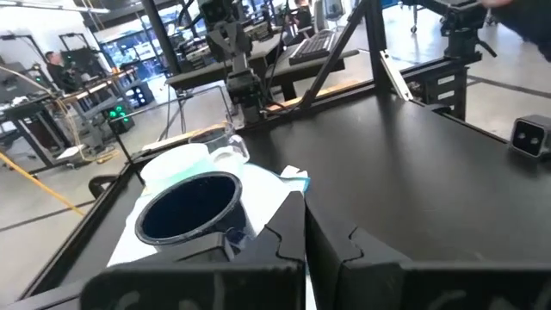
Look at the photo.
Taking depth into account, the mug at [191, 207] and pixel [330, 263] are 257mm apart.
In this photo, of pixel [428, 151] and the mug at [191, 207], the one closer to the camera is the mug at [191, 207].
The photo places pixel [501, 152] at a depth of 400mm.
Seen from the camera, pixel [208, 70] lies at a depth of 1099mm.
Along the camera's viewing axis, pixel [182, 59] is 1157mm out.
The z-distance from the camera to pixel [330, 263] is 69mm.
